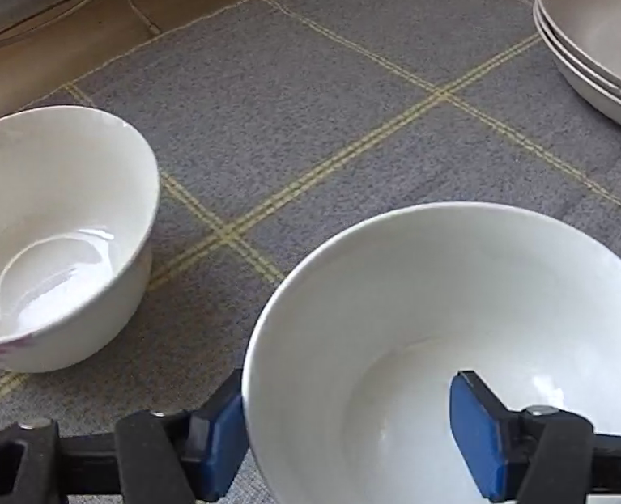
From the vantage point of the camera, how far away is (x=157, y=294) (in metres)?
0.24

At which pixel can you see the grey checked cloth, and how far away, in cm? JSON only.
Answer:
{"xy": [333, 86], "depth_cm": 33.2}

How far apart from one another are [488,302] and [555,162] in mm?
151

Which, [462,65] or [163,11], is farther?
[163,11]

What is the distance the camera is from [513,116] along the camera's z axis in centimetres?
31.7

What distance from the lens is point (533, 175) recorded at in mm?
287

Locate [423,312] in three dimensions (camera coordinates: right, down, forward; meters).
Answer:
(0.034, 0.018, 0.180)

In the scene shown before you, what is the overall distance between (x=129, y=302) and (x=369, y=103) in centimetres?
17.9

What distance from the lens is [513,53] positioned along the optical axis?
0.36 m

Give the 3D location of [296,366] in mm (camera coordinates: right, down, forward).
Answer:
(-4, 30, 158)

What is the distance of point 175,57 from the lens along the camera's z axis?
13.90 inches

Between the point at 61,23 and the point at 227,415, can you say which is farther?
the point at 61,23

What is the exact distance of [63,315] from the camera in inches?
6.67

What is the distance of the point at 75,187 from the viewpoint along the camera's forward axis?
0.802 ft

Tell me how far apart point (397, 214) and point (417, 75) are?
0.20m

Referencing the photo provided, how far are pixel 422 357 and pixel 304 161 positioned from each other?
0.459ft

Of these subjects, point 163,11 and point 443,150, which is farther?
point 163,11

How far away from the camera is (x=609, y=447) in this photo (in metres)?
0.09

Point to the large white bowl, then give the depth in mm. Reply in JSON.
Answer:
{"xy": [398, 357], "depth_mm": 180}
